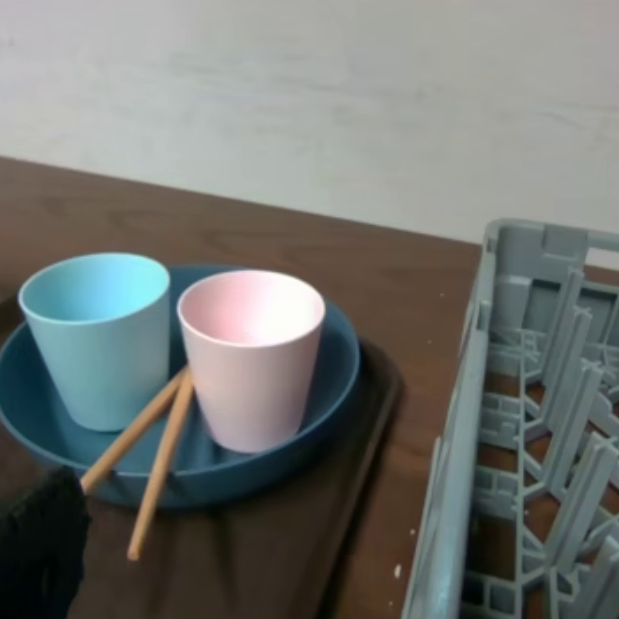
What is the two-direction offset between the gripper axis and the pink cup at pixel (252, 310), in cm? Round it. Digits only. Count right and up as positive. [-6, -7]
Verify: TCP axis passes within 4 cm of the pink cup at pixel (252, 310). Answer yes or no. No.
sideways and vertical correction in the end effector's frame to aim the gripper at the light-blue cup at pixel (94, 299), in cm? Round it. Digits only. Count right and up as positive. [-15, -6]
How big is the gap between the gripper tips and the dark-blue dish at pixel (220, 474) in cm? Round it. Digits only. 19
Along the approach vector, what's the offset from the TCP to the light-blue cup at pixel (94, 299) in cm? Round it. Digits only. 23
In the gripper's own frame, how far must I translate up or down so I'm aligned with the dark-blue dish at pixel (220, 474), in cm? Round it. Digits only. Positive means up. -11
